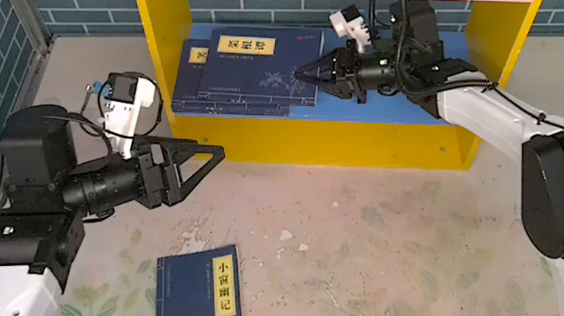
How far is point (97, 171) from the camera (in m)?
0.62
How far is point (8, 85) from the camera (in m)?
1.17
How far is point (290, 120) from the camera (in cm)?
93.2
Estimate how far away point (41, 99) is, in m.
1.16
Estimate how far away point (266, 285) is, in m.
0.90
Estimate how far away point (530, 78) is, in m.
1.19
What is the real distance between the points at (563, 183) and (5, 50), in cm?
103.8
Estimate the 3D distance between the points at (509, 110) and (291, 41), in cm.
39.1
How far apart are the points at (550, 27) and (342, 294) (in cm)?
76.4
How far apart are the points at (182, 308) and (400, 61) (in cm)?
48.7
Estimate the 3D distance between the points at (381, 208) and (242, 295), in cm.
27.3
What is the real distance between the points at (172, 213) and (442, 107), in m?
0.49
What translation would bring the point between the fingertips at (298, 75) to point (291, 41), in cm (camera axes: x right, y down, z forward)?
-1.2, -5.5, 2.5
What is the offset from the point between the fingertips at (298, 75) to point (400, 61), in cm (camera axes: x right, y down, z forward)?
14.2, -1.6, -10.4
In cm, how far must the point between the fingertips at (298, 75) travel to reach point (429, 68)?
22.1
